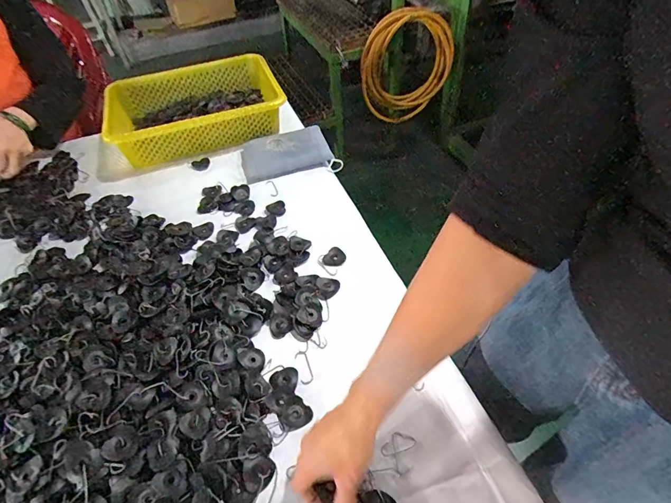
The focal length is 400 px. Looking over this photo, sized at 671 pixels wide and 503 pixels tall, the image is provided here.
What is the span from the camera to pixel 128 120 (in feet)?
2.972

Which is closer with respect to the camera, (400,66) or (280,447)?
(280,447)

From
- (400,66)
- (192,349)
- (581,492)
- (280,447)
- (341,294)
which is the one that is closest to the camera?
(581,492)

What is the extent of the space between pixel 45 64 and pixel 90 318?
2.628ft

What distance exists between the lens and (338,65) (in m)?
1.488

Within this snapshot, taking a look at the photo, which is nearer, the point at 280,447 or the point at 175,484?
the point at 175,484

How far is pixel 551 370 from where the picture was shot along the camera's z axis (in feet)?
1.323

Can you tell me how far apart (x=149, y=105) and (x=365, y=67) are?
82.6cm

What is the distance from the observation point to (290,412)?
47.7 cm

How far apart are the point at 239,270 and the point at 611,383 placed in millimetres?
471

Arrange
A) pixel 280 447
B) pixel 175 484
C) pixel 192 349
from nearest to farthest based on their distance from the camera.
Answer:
pixel 175 484 < pixel 280 447 < pixel 192 349

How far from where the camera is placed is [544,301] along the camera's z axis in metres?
0.391

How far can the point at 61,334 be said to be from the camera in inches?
20.64

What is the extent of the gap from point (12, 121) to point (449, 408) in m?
0.876

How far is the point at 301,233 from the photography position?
2.187 feet

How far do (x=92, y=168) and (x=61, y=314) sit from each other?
379mm

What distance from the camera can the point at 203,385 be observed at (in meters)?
0.489

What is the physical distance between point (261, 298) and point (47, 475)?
0.984ft

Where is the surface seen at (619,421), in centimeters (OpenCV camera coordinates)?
(22.9, 13.7, 32.4)

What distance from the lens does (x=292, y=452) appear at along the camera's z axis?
451 millimetres

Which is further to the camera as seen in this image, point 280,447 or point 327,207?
point 327,207

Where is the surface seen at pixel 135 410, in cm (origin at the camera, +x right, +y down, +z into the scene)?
(-23.1, 18.4, 46.4)

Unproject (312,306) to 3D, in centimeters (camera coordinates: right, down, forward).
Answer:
(-3.2, 7.6, 56.1)
